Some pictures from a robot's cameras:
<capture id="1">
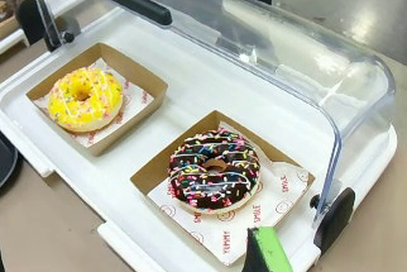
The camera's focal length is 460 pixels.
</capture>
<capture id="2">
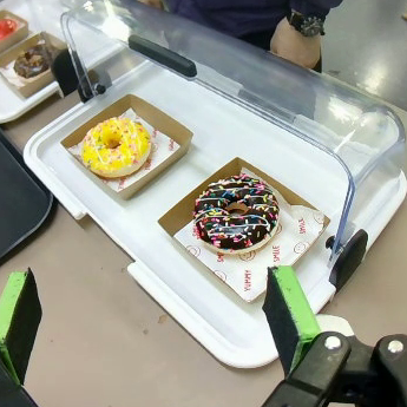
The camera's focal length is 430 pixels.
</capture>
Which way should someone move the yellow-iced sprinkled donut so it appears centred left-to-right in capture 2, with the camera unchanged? right
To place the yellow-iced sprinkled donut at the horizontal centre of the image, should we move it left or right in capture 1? right
